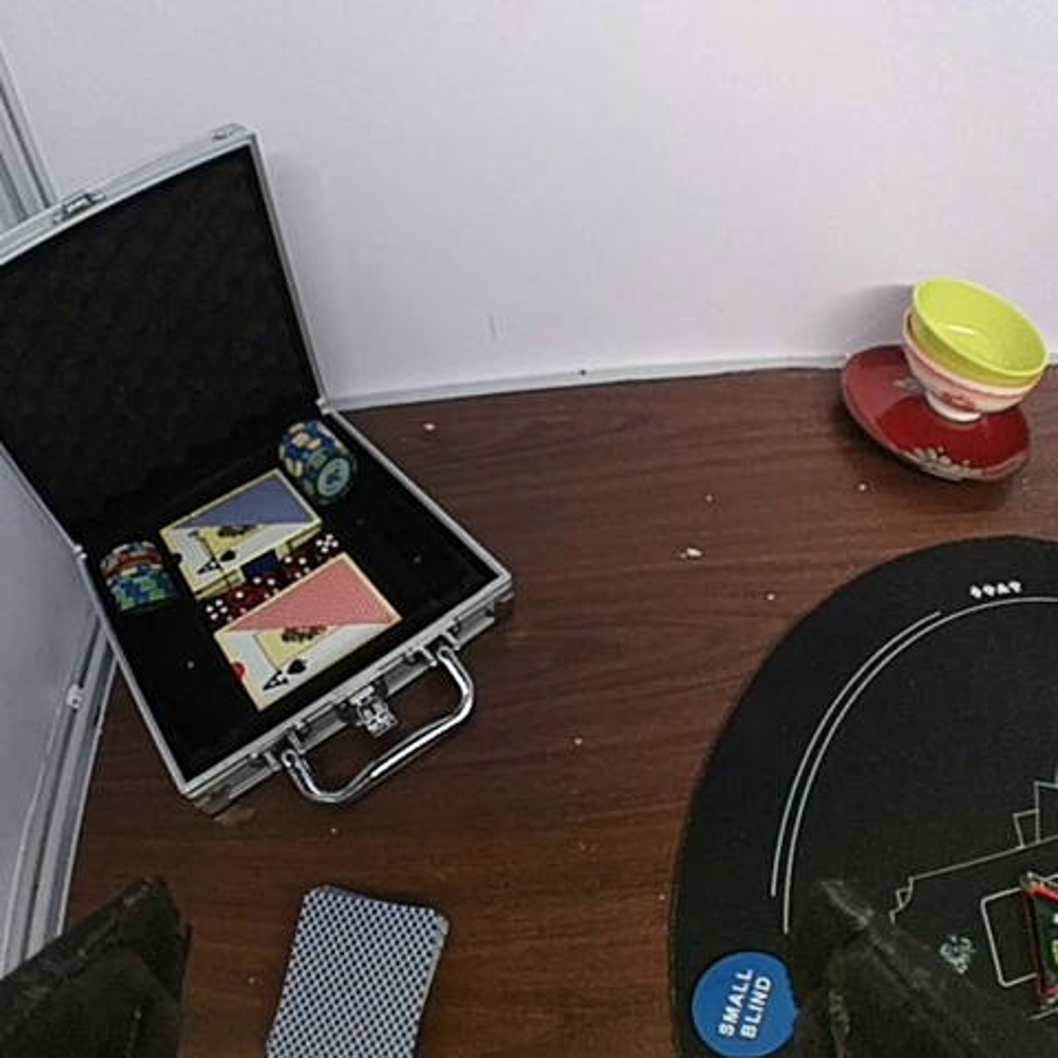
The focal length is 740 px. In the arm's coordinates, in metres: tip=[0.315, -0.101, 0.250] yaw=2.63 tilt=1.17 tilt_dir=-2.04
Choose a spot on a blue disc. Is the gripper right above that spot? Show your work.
Blue disc: at (746, 1008)
Where the gripper would land: (531, 1053)
Error right in the image ≈ 0.093 m
Error up in the image ≈ 0.012 m
Image right, in the arm's axes = (cos(yaw), sin(yaw)) = (cos(2.63), sin(2.63)) = (-0.872, 0.490)
Image up, in the arm's axes = (-sin(yaw), cos(yaw)) = (-0.490, -0.872)
Move = error right * image right + error up * image up = 0.093 * (-0.872, 0.490) + 0.012 * (-0.490, -0.872) = (-0.087, 0.035) m
Target = tip + move = (0.315, -0.101) + (-0.087, 0.035) = (0.228, -0.066) m
Distance to move = sqrt((-0.087)^2 + 0.035^2) = 0.094 m
Lined up (within 0.02 m)? 0.094 >= 0.02, so no
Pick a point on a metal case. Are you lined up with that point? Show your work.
Metal case: at (358, 704)
Where the gripper would land: (531, 1053)
Error right in the image ≈ -0.082 m
Error up in the image ≈ 0.165 m
Image right, in the arm's axes = (cos(yaw), sin(yaw)) = (cos(2.63), sin(2.63)) = (-0.872, 0.490)
Image up, in the arm's axes = (-sin(yaw), cos(yaw)) = (-0.490, -0.872)
Move = error right * image right + error up * image up = -0.082 * (-0.872, 0.490) + 0.165 * (-0.490, -0.872) = (-0.009, -0.184) m
Target = tip + move = (0.315, -0.101) + (-0.009, -0.184) = (0.306, -0.285) m
Distance to move = sqrt((-0.009)^2 + (-0.184)^2) = 0.184 m
Lined up (within 0.02 m)? 0.184 >= 0.02, so no
